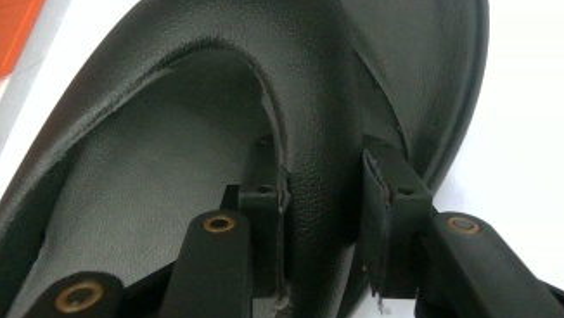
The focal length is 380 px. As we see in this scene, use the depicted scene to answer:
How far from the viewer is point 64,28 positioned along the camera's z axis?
0.144 metres

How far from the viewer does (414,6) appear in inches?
4.87

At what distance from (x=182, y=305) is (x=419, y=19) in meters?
0.114

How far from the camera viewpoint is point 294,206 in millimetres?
86

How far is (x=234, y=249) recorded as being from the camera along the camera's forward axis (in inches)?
2.64

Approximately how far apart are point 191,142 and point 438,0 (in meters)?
0.096

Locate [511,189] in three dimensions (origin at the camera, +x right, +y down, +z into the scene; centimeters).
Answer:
(8.9, 1.2, 14.5)

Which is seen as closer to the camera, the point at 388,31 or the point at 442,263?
the point at 442,263

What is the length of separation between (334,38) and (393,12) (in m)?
0.050

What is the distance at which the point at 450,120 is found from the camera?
12.5 centimetres

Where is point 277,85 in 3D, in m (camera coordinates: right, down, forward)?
(-0.001, -0.017, 0.085)

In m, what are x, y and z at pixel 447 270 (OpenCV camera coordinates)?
(0.028, 0.019, 0.065)

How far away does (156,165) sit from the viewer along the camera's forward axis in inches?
5.31

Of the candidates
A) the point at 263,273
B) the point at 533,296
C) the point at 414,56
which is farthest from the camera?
the point at 414,56

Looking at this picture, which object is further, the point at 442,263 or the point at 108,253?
the point at 108,253

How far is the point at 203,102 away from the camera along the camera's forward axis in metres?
0.125

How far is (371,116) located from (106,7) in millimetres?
109

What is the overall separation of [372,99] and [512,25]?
0.068m

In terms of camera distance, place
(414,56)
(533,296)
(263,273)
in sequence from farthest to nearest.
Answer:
(414,56)
(263,273)
(533,296)

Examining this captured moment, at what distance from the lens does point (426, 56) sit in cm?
12.5

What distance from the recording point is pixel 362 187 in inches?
3.67
